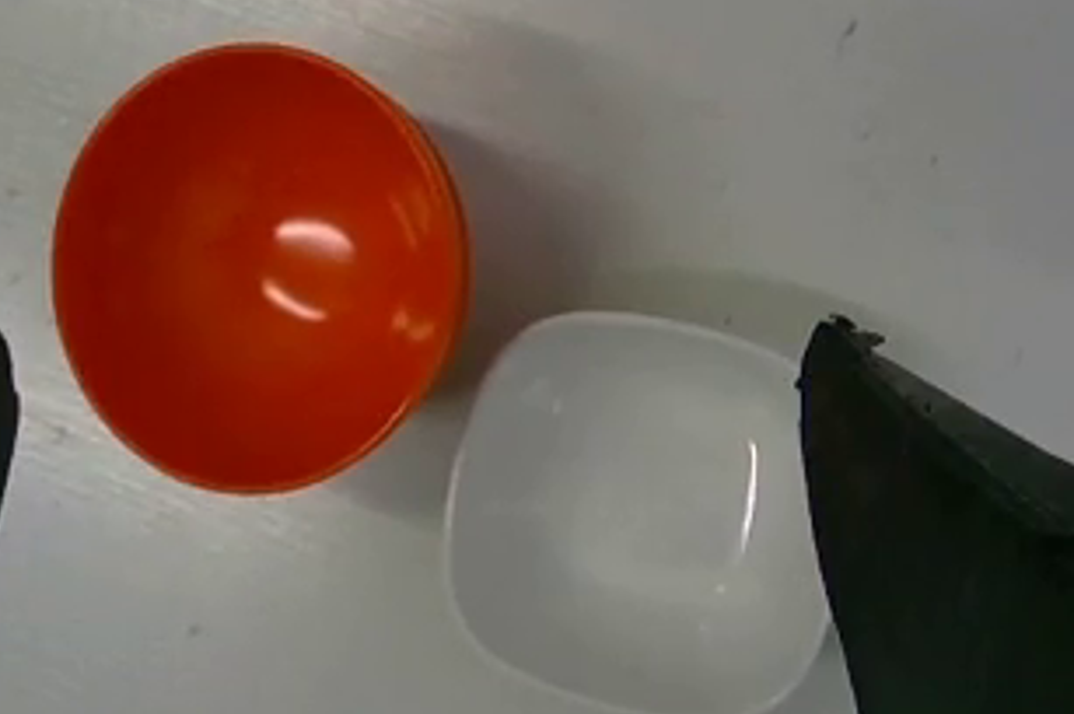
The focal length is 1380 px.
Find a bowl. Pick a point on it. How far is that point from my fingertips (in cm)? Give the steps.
Where the fingertips would meet: at (397, 366), depth ≈ 14.9 cm
Bowl: at (260, 229), depth ≈ 38.3 cm
Ahead = object depth − fingertip depth = 38.3 − 14.9 = 23.4 cm
Right of the fingertips ≈ -4.6 cm
Down from the fingertips ≈ -0.9 cm
Total distance = √(ahead² + right² + down²) = √(23.4² + (-4.6)² + (-0.9)²) = 23.9 cm
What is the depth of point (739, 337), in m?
0.396
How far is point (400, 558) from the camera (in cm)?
41.3
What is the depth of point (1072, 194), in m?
0.380
